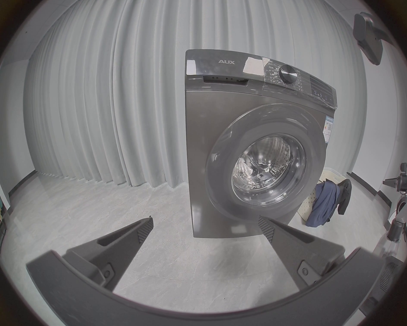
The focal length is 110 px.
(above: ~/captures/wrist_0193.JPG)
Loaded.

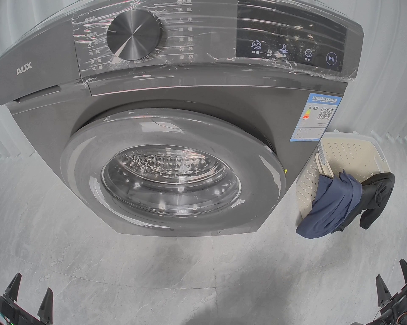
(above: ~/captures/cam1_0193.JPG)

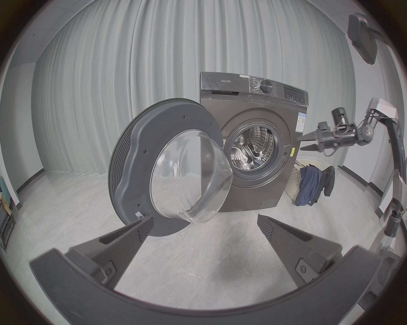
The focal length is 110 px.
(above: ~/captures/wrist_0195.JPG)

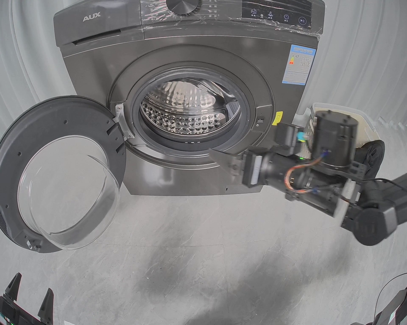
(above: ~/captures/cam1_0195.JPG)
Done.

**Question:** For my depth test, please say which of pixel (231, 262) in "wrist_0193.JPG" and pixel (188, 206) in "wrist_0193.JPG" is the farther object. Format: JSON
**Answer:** {"result": "pixel (188, 206) in \"wrist_0193.JPG\""}

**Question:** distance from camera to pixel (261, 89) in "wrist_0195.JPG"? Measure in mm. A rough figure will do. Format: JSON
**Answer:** {"result_mm": 399}

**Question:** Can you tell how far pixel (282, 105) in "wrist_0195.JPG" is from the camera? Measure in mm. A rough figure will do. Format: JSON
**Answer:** {"result_mm": 429}

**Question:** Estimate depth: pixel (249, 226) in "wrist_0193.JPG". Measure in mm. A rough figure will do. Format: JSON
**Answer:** {"result_mm": 526}

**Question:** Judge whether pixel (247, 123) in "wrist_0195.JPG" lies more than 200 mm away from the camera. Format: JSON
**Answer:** {"result": true}

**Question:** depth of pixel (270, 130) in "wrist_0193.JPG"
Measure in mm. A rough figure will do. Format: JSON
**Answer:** {"result_mm": 288}

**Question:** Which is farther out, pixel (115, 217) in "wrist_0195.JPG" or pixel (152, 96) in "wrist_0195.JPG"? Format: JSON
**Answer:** {"result": "pixel (152, 96) in \"wrist_0195.JPG\""}

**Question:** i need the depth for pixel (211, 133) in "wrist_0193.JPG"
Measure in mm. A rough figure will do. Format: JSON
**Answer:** {"result_mm": 322}

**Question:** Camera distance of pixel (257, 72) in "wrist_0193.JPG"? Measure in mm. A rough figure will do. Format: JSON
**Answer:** {"result_mm": 232}

